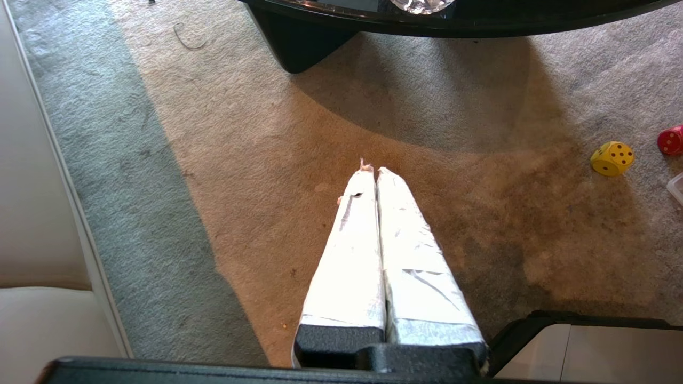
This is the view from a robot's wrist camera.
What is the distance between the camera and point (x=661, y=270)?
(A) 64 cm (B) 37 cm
(A)
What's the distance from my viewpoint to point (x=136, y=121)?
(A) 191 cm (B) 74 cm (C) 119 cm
(B)
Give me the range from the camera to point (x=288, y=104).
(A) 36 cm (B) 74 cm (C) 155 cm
(B)
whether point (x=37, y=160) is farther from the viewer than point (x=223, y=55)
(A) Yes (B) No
(B)
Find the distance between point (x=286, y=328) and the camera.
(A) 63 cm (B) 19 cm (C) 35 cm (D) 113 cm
(A)
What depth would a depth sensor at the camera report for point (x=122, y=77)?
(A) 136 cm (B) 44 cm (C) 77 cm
(C)
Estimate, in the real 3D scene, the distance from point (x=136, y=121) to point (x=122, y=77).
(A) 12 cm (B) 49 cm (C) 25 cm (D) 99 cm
(A)
